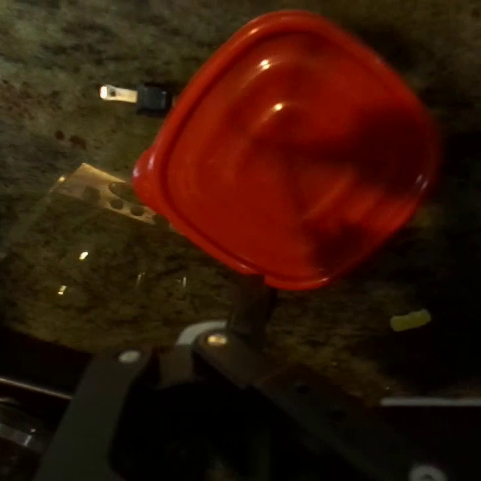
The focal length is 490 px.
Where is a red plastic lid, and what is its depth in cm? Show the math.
Pixel: (287, 166)
Opposite edges: (219, 259), (372, 52)
Size in pixels = √((372 - 219)² + (259 - 52)²) = 257 px
Physical size ≈ 15.7 cm
Depth = focal length · physical size / size in pixels = 490 · 15.7 / 257 = 29.9 cm
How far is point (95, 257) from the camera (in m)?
0.347
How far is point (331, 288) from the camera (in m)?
0.364
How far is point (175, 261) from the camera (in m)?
0.350
